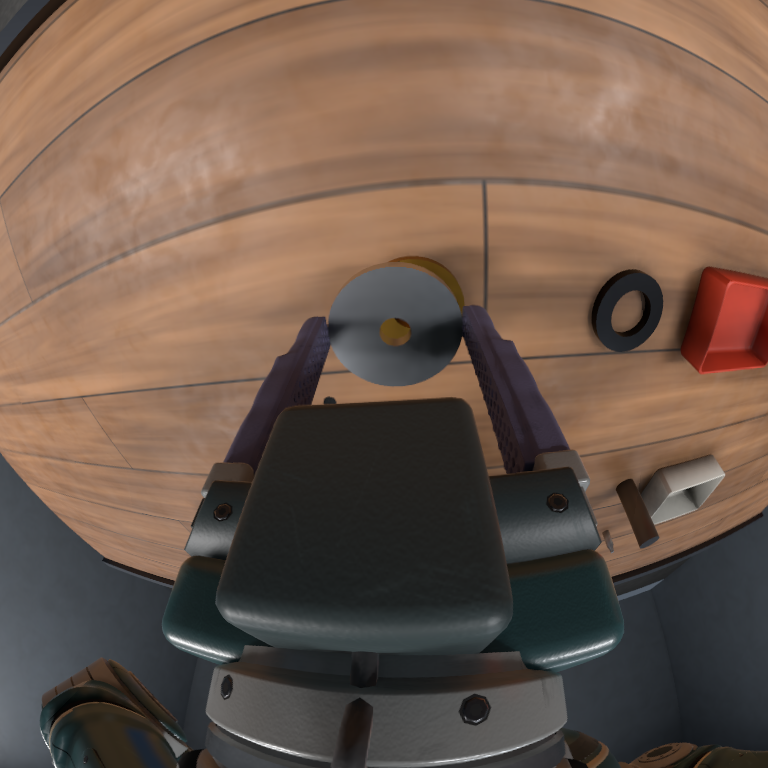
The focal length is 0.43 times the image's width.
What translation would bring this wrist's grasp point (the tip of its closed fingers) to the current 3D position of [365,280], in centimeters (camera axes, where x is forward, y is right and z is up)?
(-1.7, -1.4, 1.8)

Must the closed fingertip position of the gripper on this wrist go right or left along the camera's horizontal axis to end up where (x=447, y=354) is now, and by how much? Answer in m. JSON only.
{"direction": "right", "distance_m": 0.028}

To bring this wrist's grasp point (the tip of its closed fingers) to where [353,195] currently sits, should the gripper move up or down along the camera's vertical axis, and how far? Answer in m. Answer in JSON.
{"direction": "up", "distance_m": 0.082}

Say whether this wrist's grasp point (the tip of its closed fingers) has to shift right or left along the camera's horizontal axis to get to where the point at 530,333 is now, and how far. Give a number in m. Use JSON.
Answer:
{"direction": "right", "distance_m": 0.102}

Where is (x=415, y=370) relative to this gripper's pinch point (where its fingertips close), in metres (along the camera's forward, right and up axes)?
(0.012, 0.011, -0.023)

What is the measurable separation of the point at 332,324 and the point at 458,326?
6.3 cm

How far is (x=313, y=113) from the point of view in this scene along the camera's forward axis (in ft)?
0.475

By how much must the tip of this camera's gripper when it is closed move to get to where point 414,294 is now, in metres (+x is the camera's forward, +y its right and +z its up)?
(-0.014, 0.009, 0.012)

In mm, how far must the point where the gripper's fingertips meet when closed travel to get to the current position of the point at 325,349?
37

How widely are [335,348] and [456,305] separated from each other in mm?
65

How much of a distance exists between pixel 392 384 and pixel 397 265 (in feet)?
0.218

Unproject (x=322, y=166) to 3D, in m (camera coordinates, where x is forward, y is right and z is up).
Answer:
(0.165, -0.036, 0.128)

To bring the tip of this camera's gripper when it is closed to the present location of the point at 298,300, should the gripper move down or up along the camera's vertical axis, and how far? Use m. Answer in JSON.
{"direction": "up", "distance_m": 0.028}

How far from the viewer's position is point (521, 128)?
144mm

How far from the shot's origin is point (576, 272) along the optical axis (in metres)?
0.196

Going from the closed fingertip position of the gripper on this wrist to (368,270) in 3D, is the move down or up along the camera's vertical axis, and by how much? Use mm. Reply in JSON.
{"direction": "up", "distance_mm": 23}

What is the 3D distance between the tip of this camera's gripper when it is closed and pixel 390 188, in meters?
0.085

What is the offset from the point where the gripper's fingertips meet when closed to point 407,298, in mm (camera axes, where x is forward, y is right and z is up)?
(-12, 6, 11)

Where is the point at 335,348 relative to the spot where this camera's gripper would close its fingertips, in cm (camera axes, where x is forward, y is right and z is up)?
(0.5, -3.1, -1.1)

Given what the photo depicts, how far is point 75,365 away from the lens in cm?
25.9
